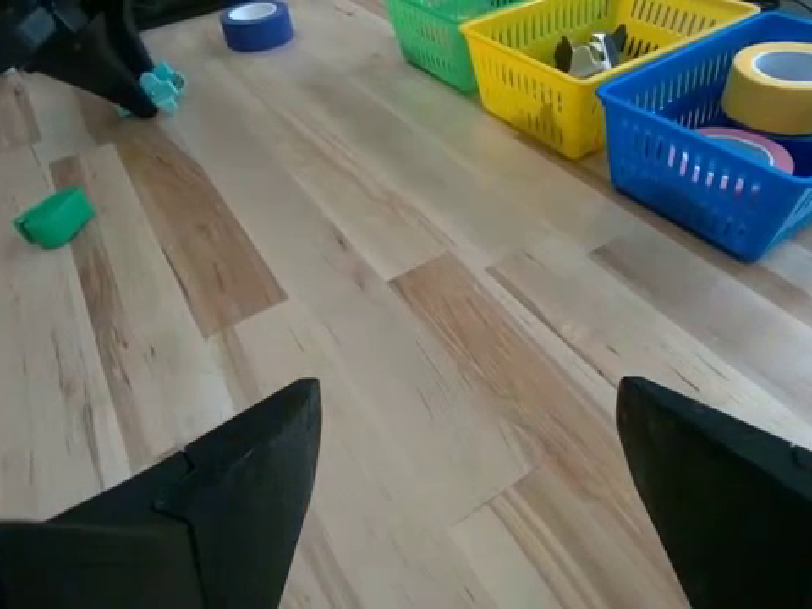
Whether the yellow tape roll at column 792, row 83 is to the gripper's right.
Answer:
Yes.
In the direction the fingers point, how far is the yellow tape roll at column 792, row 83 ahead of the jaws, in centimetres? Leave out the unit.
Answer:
19.9
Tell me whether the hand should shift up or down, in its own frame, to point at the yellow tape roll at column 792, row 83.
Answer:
up
